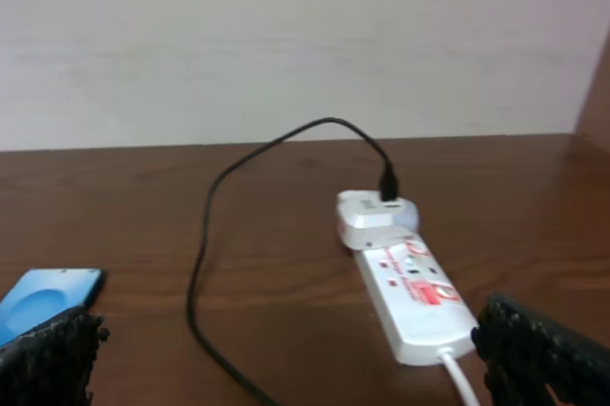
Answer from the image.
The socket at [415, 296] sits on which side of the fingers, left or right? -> right
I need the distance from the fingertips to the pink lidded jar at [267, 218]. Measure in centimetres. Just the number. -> not in this picture
